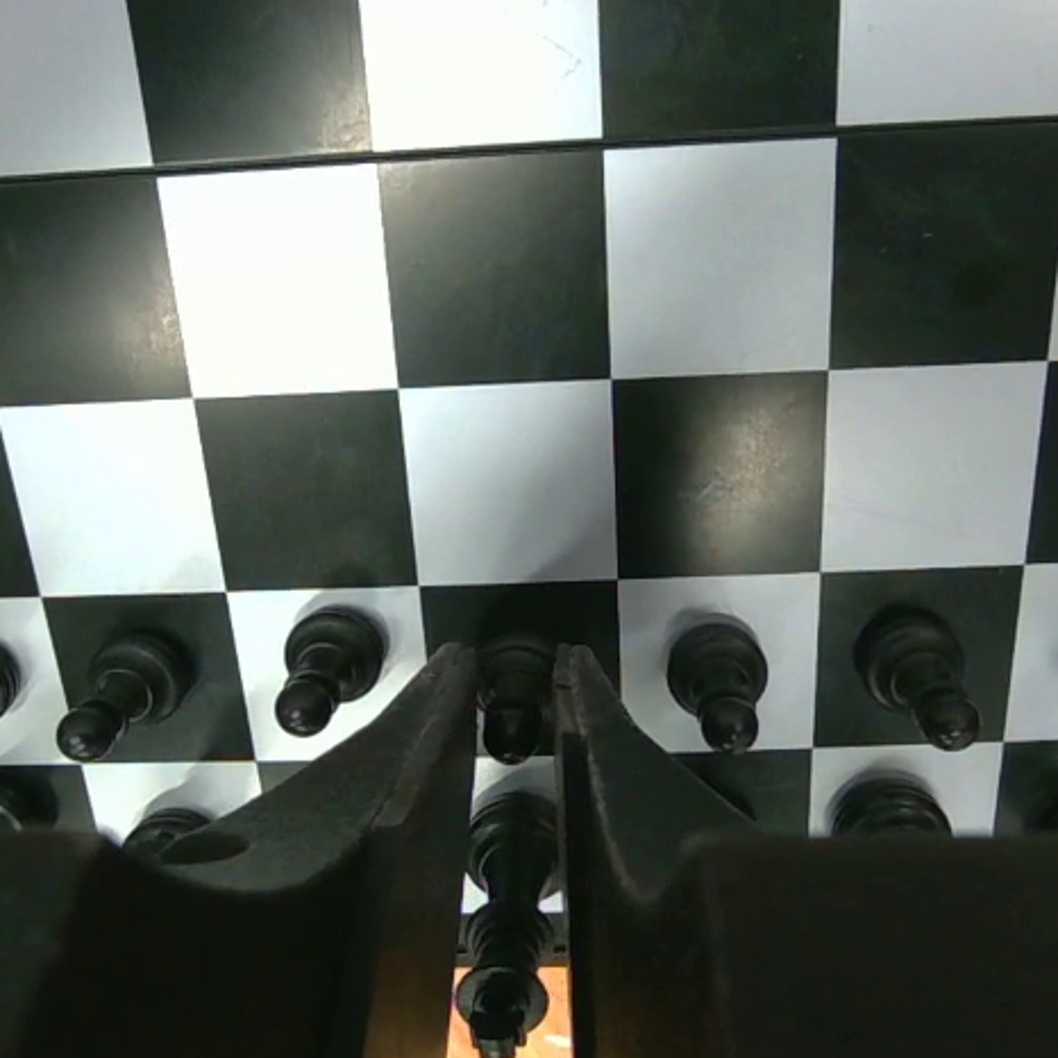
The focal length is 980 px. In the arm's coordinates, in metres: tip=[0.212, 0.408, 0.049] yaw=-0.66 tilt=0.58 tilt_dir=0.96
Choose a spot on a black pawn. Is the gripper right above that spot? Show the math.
Black pawn: pixel (516, 702)
Spot straight below the gripper: (517, 656)
Gap right in the image: about 0.000 m
Gap up in the image: about -0.005 m
Image right, in the arm's axes = (cos(yaw), sin(yaw)) = (cos(-0.66), sin(-0.66)) = (0.790, -0.613)
Image up, in the arm's axes = (-sin(yaw), cos(yaw)) = (0.613, 0.790)
Move = gap right * image right + gap up * image up = 0.000 * (0.790, -0.613) + (-0.005) * (0.613, 0.790) = (-0.003, -0.004) m
Target = tip + move = (0.212, 0.408) + (-0.003, -0.004) = (0.209, 0.404) m
Length of the move = sqrt((-0.003)^2 + (-0.004)^2) = 0.005 m
Lined up (within 0.02 m)? 0.005 < 0.02, so yes
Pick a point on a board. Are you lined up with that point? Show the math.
Board: pixel (711, 275)
Spot straight below the gripper: (517, 656)
Gap right in the image: about 0.029 m
Gap up in the image: about 0.058 m
Image right, in the arm's axes = (cos(yaw), sin(yaw)) = (cos(-0.66), sin(-0.66)) = (0.790, -0.613)
Image up, in the arm's axes = (-sin(yaw), cos(yaw)) = (0.613, 0.790)
Move = gap right * image right + gap up * image up = 0.029 * (0.790, -0.613) + 0.058 * (0.613, 0.790) = (0.058, 0.028) m
Target = tip + move = (0.212, 0.408) + (0.058, 0.028) = (0.270, 0.436) m
Length of the move = sqrt(0.058^2 + 0.028^2) = 0.064 m
Lined up (within 0.02 m)? 0.064 >= 0.02, so no
